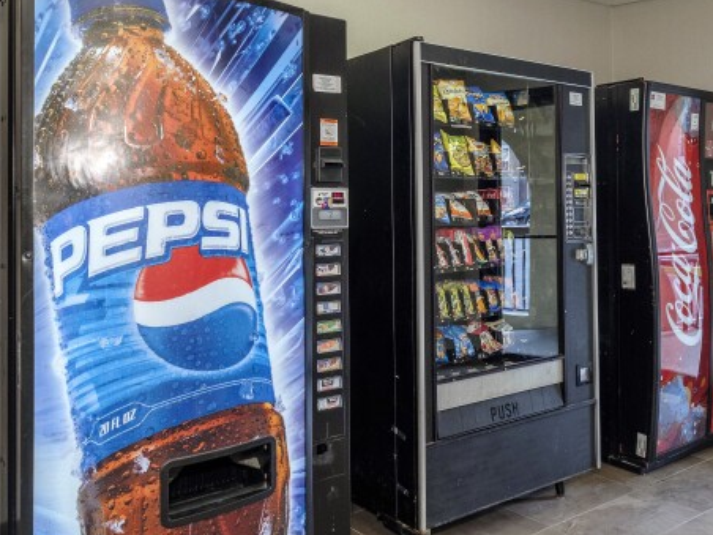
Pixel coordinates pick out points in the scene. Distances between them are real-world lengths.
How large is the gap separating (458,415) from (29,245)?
1.68 m

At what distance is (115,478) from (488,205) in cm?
186

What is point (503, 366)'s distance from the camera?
2843 millimetres

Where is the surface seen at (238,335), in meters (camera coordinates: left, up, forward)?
(0.32, -0.18, 1.91)

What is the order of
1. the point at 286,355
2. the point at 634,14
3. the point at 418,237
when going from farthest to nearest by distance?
the point at 634,14 → the point at 418,237 → the point at 286,355

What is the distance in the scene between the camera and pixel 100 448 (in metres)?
1.72

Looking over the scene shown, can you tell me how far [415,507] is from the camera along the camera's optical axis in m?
2.60

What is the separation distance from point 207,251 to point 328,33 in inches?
31.1

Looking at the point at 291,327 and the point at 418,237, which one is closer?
the point at 291,327

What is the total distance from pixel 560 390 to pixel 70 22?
2.34m

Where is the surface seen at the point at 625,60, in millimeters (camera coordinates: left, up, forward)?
(-1746, 1343, 4597)

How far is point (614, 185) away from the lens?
347 cm

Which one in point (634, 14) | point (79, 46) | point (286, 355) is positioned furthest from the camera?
point (634, 14)

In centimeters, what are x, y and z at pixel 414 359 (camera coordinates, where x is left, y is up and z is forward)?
(-21, -34, 260)

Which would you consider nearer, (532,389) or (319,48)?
(319,48)

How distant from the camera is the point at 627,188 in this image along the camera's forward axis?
11.2ft

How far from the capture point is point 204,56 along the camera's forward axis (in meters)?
1.83

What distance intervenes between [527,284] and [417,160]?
0.92m

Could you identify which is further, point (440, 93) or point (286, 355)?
point (440, 93)

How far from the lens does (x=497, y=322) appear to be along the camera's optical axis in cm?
302

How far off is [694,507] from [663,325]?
0.82 metres

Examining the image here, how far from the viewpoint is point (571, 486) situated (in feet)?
10.7

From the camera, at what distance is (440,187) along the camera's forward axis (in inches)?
117
